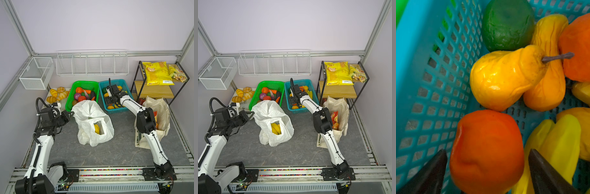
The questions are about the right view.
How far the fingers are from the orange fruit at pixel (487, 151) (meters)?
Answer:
0.018 meters from the fingertips.
